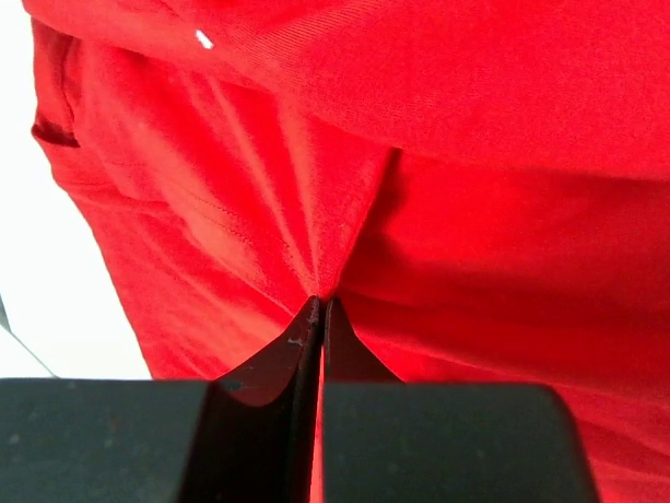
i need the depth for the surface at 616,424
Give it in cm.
About 13.0 centimetres.
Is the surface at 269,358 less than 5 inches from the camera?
Yes.
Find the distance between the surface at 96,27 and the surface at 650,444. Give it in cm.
About 24.6 centimetres.
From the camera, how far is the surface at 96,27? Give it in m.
About 0.172 metres.
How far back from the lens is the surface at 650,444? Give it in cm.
About 12.7 centimetres.
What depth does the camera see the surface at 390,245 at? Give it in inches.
About 5.6 inches.
